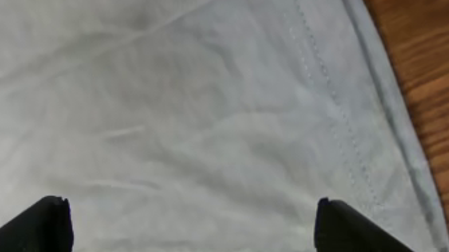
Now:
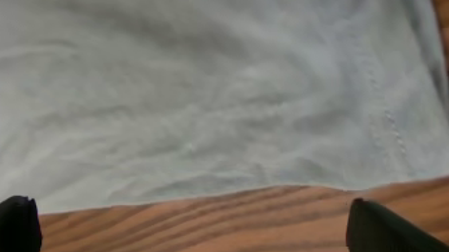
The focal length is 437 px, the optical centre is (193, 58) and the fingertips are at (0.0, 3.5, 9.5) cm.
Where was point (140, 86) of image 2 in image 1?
[206, 228]
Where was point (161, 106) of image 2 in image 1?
[221, 246]
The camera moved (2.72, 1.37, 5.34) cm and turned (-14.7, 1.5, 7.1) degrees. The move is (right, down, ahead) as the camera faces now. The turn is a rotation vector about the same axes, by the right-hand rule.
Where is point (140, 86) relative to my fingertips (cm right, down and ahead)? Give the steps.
Same point in image 1: (206, 228)
Lens distortion: small
Without the rotation = (206, 228) rotated by (14.7, -1.5, -7.1) degrees = (207, 106)
Disparity in x = 207 − 140 = 67 px
Pixels from centre = 207 − 193 = 14 px
Depth = (focal length × move right − pixels from centre × move ahead) ÷ disparity = (437 × 2.72 − 14 × 5.34) ÷ 67 = (1188.64 − 74.76) ÷ 67 = 1113.88 ÷ 67 = 16.6 cm
Right of the camera = (x − centre x) × depth ÷ focal length = (140 − 193) × 16.6 ÷ 437 = -2.0 cm
Down from the camera = (y − centre y) × depth ÷ focal length = (86 − 58) × 16.6 ÷ 437 = 1.1 cm
From the fingertips = (right, down, depth) − fingertips = (-2.0, 1.1, 16.6) − (0.0, 3.5, 9.5) = (-2.0, -2.4, 7.1) cm
Between the fingers? no
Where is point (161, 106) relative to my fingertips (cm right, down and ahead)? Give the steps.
Same point in image 1: (221, 246)
Lens distortion: small
Without the rotation = (221, 246) rotated by (14.7, -1.5, -7.1) degrees = (223, 120)
Disparity in x = 223 − 161 = 62 px
Pixels from centre = 223 − 193 = 30 px
Depth = (focal length × move right − pixels from centre × move ahead) ÷ disparity = (437 × 2.72 − 30 × 5.34) ÷ 62 = (1188.64 − 160.2) ÷ 62 = 1028.44 ÷ 62 = 16.6 cm
Right of the camera = (x − centre x) × depth ÷ focal length = (161 − 193) × 16.6 ÷ 437 = -1.2 cm
Down from the camera = (y − centre y) × depth ÷ focal length = (106 − 58) × 16.6 ÷ 437 = 1.8 cm
From the fingertips = (right, down, depth) − fingertips = (-1.2, 1.8, 16.6) − (0.0, 3.5, 9.5) = (-1.2, -1.7, 7.1) cm
Between the fingers? no
